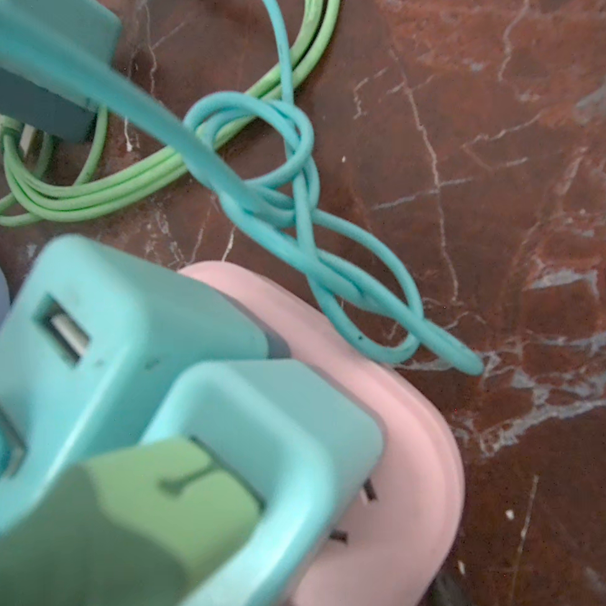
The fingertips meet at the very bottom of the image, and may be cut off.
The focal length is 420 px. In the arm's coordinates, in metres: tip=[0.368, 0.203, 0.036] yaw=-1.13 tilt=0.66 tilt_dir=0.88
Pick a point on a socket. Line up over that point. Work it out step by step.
Socket: pixel (401, 465)
Spot straight below the gripper: (332, 588)
Error right in the picture ≈ 0.016 m
Error up in the picture ≈ 0.025 m
Picture right, in the arm's axes = (cos(yaw), sin(yaw)) = (cos(-1.13), sin(-1.13)) = (0.427, -0.904)
Picture up, in the arm's axes = (-sin(yaw), cos(yaw)) = (0.904, 0.427)
Move = error right × picture right + error up × picture up = 0.016 × (0.427, -0.904) + 0.025 × (0.904, 0.427) = (0.029, -0.004) m
Target = tip + move = (0.368, 0.203) + (0.029, -0.004) = (0.397, 0.199) m
Distance to move = √(0.029² + (-0.004)²) = 0.029 m
Lined up before moving (within 0.02 m)? 0.029 ≥ 0.02, so no
